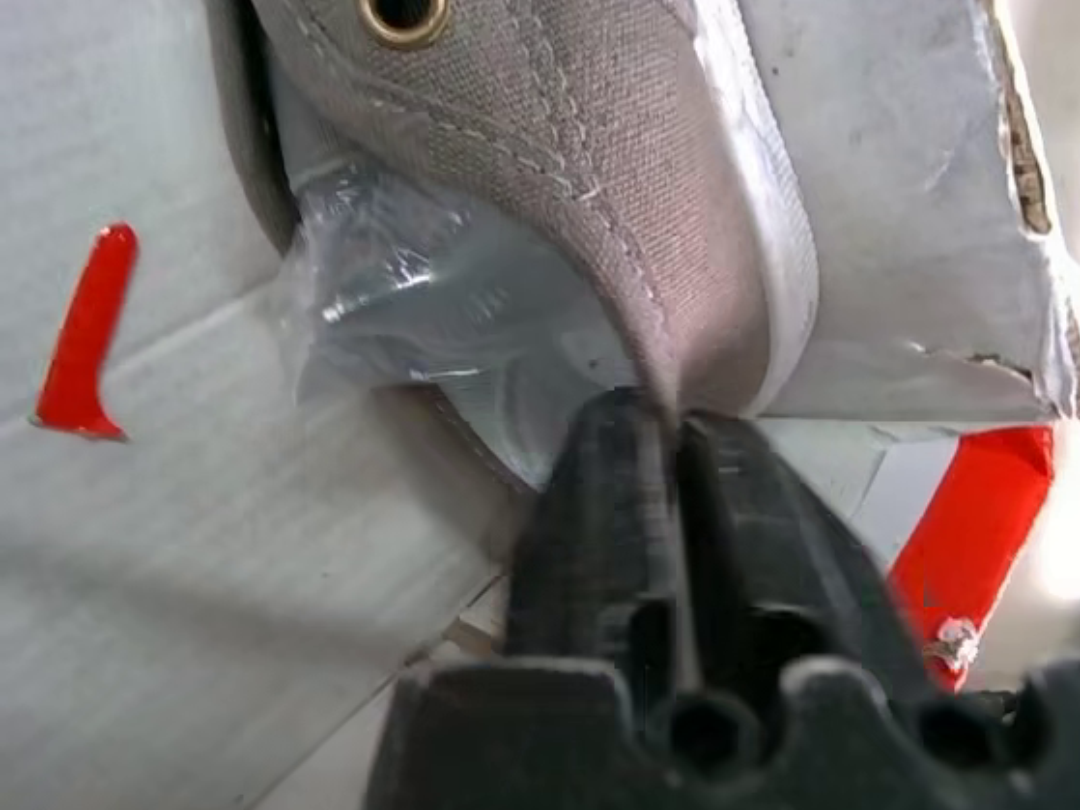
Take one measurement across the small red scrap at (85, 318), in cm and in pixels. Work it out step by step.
Real span ~ 2.4 cm
Edge pixels: (78, 433), (90, 256)
Span in pixels = sqrt((90 - 78)**2 + (433 - 256)**2) = 177 px
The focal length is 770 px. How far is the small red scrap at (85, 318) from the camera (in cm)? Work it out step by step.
Depth = focal length * real span / span in pixels = 770 * 2.4 / 177 = 10.4 cm
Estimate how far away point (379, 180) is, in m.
0.087
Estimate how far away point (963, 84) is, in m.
0.086
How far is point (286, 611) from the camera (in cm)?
11.3
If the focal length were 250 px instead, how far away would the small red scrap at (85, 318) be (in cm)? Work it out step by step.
Depth = focal length * real span / span in pixels = 250 * 2.4 / 177 = 3.4 cm
